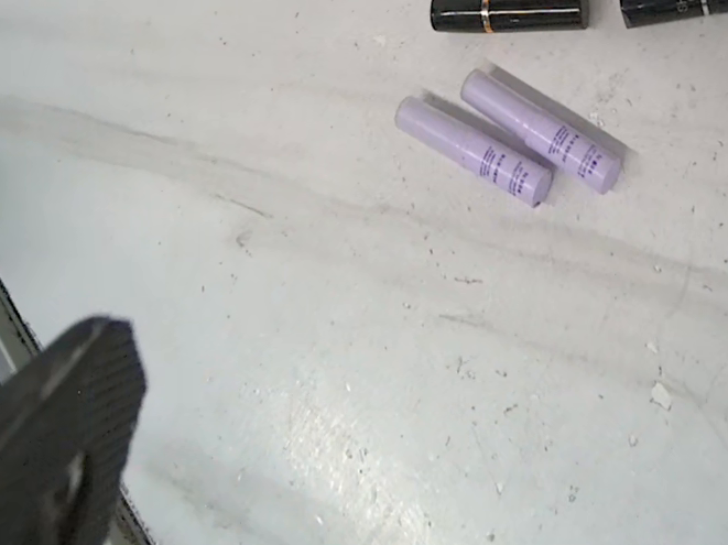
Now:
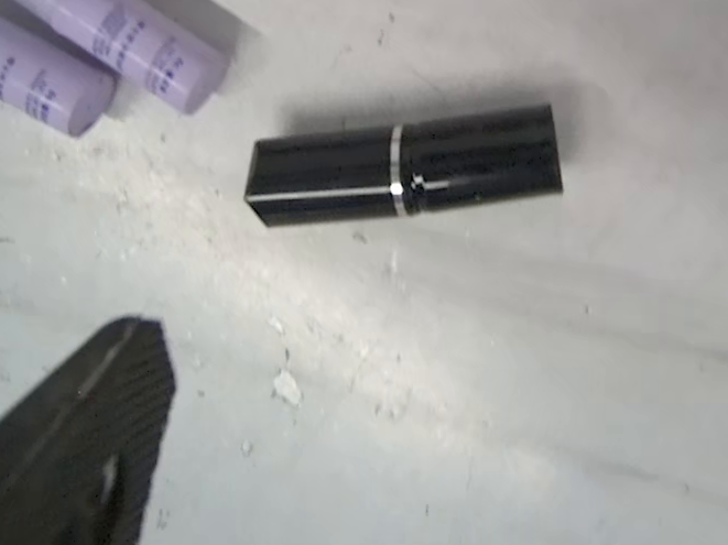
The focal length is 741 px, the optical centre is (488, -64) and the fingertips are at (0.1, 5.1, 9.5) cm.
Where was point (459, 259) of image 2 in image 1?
out of view
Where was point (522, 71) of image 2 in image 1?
out of view
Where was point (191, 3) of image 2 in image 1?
[597, 134]
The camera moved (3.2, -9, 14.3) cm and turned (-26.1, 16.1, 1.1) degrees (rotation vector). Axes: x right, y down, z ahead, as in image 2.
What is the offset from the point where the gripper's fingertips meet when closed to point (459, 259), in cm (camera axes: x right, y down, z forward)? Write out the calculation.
Match in image 1: out of view, so can't triangulate
Estimated depth ~ 19.1 cm
Right of the camera ~ -0.7 cm
Down from the camera ~ 7.8 cm
Offset = (right, down, depth) - fingertips = (-0.7, 7.8, 19.1) - (0.1, 5.1, 9.5) = (-0.8, 2.7, 9.6) cm
Between the fingers? no
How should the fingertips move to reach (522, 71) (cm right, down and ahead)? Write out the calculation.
Match in image 1: out of view, so can't triangulate
Estimated depth ~ 19.1 cm
Right of the camera ~ 0.9 cm
Down from the camera ~ 3.2 cm
Offset = (right, down, depth) - fingertips = (0.9, 3.2, 19.1) - (0.1, 5.1, 9.5) = (0.8, -1.9, 9.6) cm
Between the fingers? no
